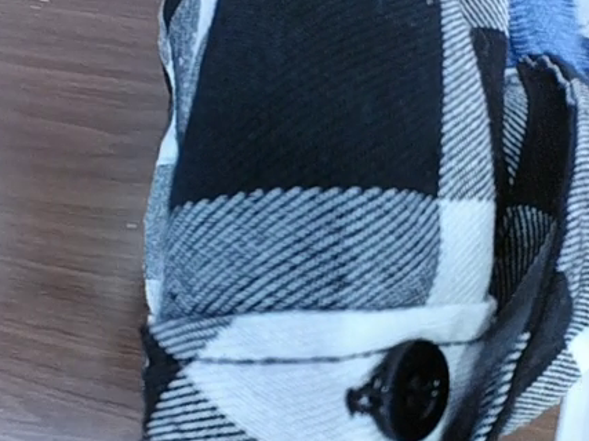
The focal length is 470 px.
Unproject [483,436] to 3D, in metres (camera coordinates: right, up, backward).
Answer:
(0.029, -0.033, -0.063)

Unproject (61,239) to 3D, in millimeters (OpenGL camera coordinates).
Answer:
(-145, -12, -268)

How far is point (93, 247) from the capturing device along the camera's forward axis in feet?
0.891

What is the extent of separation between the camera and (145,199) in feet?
0.930

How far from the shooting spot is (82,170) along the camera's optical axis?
0.277 m

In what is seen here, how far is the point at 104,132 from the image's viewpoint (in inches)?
11.18

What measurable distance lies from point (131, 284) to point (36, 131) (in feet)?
0.397

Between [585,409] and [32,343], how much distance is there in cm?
42.8

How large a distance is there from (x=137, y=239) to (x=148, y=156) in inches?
2.11

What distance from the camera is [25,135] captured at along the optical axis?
0.271m

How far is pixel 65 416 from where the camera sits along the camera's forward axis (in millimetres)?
250

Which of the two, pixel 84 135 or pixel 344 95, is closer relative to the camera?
pixel 344 95

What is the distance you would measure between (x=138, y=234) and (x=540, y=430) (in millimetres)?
341

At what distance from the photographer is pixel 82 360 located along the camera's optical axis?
0.259 m

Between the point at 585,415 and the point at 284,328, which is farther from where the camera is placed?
the point at 585,415

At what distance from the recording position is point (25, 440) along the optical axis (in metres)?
0.241

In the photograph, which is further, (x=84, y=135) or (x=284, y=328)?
(x=84, y=135)

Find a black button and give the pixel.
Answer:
(413, 392)
